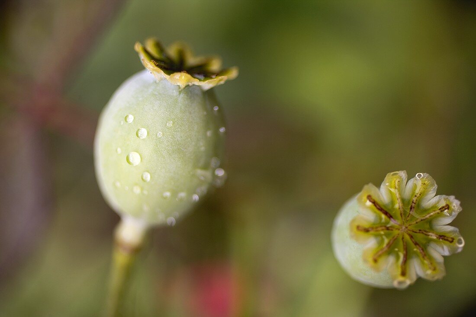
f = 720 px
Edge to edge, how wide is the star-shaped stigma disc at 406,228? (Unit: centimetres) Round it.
2 centimetres.

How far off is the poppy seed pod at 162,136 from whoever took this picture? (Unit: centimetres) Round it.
13 centimetres.

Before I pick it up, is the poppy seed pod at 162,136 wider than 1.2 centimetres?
Yes.

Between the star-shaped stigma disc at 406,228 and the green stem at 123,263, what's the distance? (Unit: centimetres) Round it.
6 centimetres.

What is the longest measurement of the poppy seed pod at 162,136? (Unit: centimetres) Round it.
3 centimetres.

